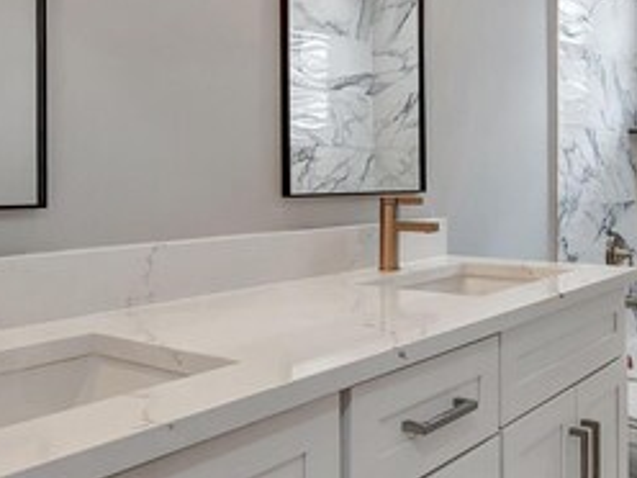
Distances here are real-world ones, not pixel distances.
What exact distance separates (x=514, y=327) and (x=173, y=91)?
2.46 feet

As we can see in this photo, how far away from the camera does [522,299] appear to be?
1.32 m

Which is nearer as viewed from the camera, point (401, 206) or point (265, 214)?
point (265, 214)

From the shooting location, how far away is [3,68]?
3.92 feet

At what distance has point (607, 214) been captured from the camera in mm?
2993

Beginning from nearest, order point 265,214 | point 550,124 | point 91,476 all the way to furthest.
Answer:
point 91,476 → point 265,214 → point 550,124

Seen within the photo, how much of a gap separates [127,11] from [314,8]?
470 mm

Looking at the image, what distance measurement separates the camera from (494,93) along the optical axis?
228 centimetres

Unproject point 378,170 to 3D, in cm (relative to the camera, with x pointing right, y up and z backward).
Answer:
(16, 17, -185)

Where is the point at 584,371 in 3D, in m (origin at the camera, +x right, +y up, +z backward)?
(0.56, -0.27, -1.52)

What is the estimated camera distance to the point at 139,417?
741 millimetres

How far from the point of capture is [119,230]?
136 centimetres

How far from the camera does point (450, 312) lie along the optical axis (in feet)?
4.04

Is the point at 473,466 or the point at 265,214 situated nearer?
the point at 473,466

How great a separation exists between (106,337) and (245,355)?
0.83ft

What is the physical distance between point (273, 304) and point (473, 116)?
1.09 m

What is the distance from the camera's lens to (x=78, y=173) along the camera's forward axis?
4.26 feet

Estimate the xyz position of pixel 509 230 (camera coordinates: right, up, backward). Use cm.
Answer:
(63, 3, -238)

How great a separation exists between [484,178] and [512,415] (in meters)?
1.10

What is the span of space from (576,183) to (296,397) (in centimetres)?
216

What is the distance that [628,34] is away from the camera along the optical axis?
10.2 ft

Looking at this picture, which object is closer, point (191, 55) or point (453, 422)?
point (453, 422)

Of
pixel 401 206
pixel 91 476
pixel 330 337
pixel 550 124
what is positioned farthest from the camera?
pixel 550 124
